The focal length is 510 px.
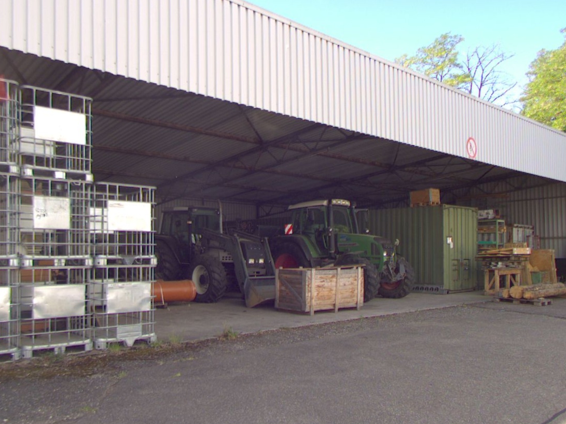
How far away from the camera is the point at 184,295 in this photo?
12696mm

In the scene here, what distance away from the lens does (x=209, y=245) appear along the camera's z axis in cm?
1461

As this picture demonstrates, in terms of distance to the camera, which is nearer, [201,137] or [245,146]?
[201,137]

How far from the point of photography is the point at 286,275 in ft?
38.4

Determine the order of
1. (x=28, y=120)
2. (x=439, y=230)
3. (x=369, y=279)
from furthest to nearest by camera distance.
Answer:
1. (x=439, y=230)
2. (x=369, y=279)
3. (x=28, y=120)

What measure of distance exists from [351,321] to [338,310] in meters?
1.52

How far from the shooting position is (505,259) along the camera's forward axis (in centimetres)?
1733

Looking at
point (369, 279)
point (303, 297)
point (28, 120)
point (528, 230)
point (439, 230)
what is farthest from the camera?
point (528, 230)

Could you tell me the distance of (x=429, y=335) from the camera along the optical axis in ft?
29.1

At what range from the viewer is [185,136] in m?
16.4

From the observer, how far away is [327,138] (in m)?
17.8

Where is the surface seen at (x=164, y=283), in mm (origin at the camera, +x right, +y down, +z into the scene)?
(-2933, 1695, 12383)

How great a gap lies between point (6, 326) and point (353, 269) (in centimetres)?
781

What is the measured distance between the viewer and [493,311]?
12630 millimetres

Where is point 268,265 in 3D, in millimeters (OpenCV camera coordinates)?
(-428, 1424, 14285)

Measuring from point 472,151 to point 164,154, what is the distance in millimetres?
9725

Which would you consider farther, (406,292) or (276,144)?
(276,144)

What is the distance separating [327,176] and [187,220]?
10573 mm

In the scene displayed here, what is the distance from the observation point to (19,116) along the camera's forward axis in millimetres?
6476

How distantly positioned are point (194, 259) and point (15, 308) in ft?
22.6

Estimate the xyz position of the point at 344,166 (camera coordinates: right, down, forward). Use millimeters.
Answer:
(2565, -1863, 22715)

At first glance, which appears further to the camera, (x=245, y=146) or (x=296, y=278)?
(x=245, y=146)

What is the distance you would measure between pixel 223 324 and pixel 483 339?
171 inches
